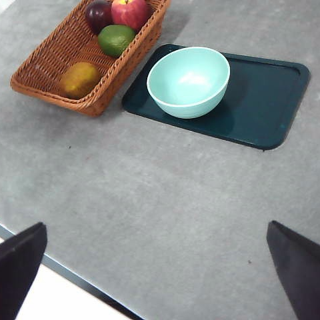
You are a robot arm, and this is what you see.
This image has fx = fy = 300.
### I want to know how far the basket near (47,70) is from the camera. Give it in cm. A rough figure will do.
about 57 centimetres

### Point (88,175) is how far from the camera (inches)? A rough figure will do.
about 18 inches

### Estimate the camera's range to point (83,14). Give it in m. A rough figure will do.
about 0.60 metres

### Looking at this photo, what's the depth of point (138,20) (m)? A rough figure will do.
about 0.54 metres

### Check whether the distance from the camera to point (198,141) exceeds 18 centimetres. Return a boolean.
true

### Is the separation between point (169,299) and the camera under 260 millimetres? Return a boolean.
false

